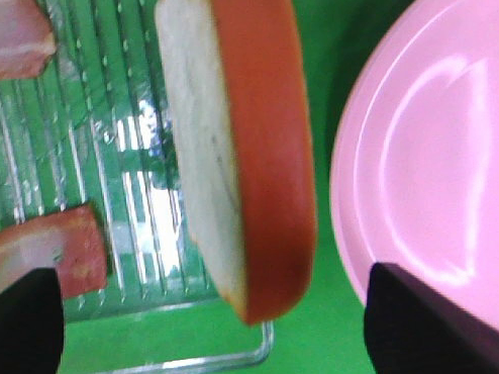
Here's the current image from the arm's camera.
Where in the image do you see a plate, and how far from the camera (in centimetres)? <457, 151>, 23.8 cm
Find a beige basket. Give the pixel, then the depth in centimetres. Beige basket not visible.
